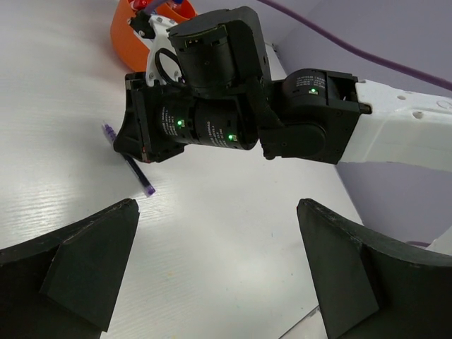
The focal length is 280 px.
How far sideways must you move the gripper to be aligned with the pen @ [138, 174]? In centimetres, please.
Left 11.6 centimetres

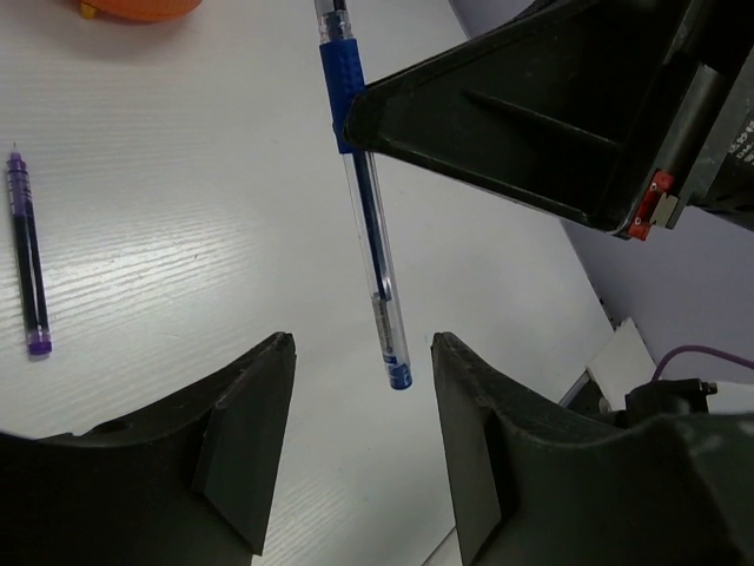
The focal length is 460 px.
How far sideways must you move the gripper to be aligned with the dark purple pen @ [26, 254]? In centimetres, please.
Left 18.1 centimetres

